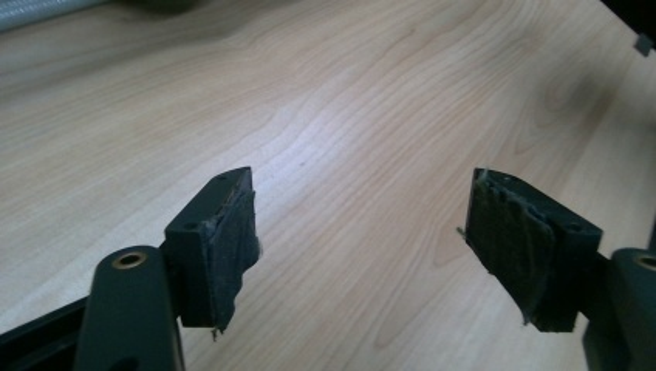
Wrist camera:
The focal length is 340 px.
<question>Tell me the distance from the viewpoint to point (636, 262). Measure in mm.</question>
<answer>65 millimetres</answer>
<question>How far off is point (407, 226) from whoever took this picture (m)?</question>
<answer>0.20 metres</answer>
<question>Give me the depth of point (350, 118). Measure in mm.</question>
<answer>218 millimetres</answer>
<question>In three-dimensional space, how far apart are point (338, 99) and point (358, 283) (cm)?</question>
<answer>12 centimetres</answer>
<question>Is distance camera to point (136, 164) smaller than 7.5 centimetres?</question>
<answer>No</answer>
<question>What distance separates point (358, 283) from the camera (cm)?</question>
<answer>17 centimetres</answer>
